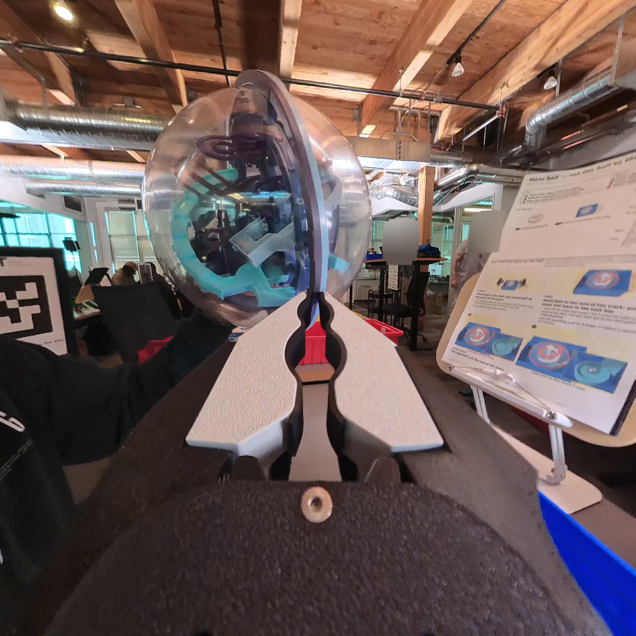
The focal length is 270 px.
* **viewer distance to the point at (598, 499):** 427 mm
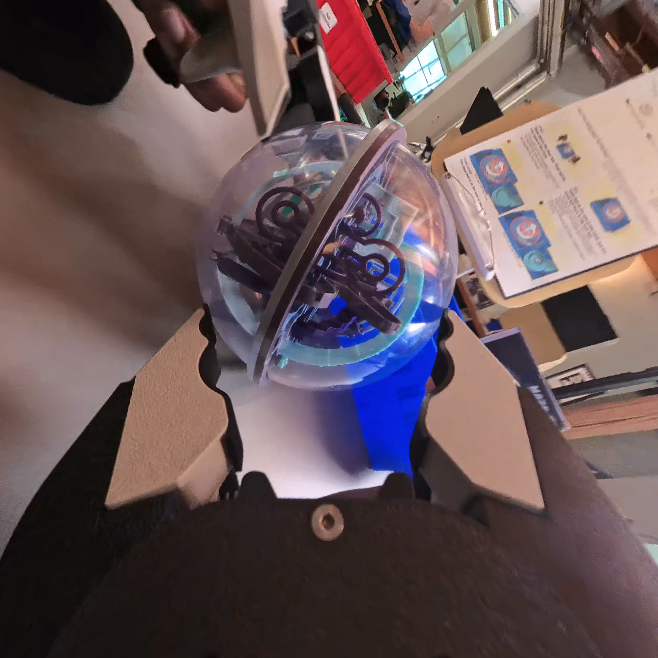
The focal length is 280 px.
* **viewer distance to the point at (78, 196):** 155 mm
